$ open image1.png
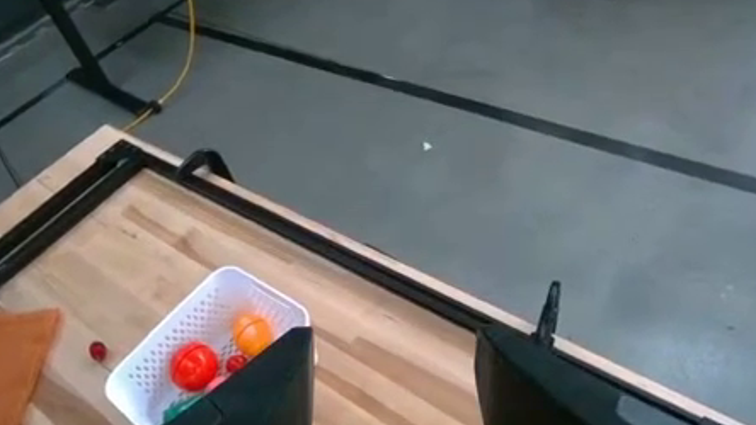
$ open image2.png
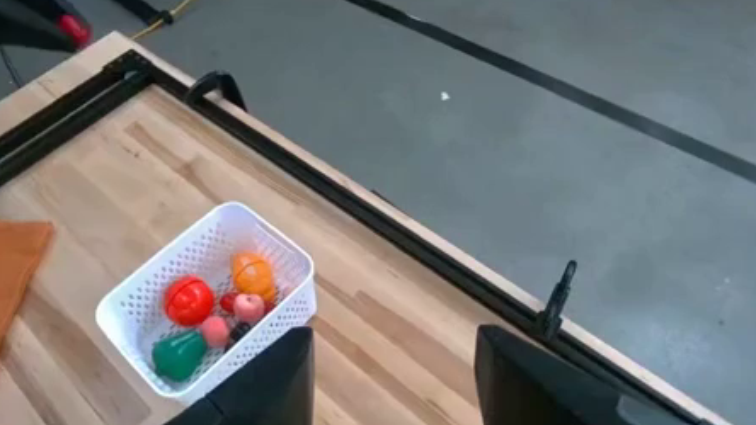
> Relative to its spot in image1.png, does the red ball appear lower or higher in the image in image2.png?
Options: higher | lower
higher
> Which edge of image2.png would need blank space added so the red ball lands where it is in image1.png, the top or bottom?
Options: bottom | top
top
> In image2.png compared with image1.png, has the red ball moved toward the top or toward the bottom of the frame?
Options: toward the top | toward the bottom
toward the top
